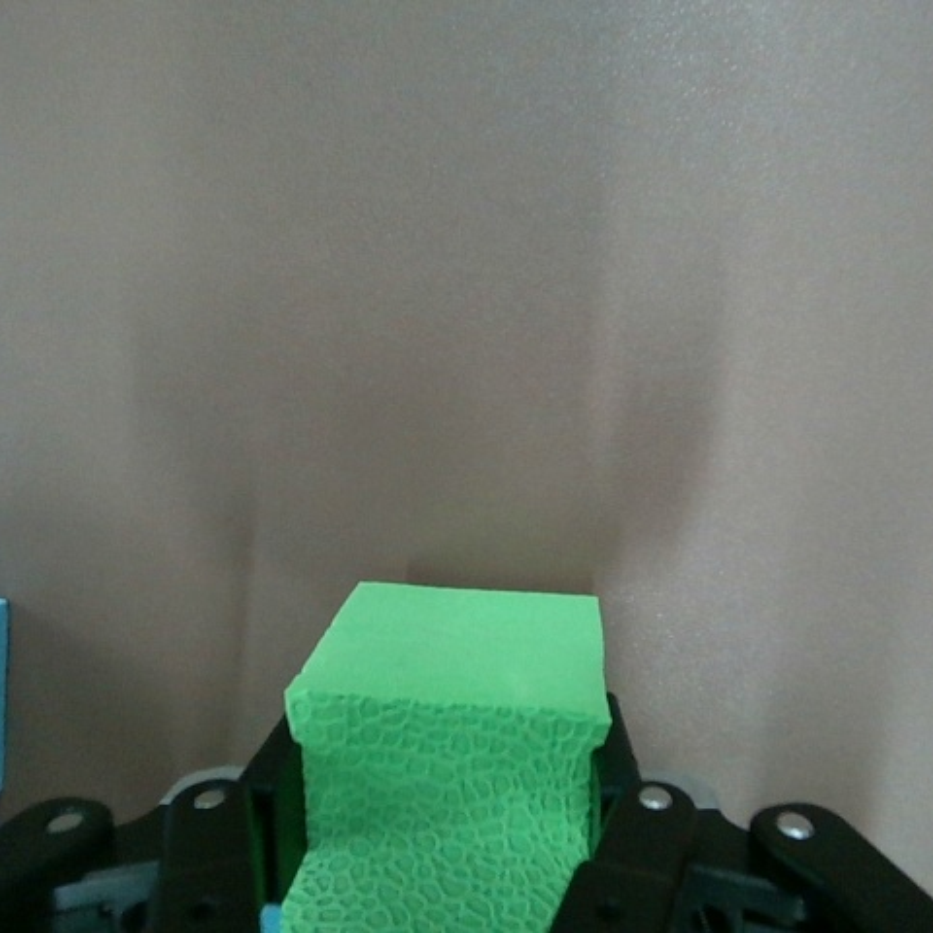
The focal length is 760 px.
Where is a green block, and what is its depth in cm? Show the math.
Position in the image: (449, 708)
Edge pixels: (303, 757), (589, 760)
Size in pixels = √((589 - 303)² + (760 - 757)²) = 286 px
True size ≈ 5.1 cm
Distance from the camera = focal length × true size / size in pixels = 760 × 5.1 / 286 = 13.6 cm
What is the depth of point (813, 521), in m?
0.19
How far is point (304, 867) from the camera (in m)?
0.14
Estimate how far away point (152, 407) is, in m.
0.20
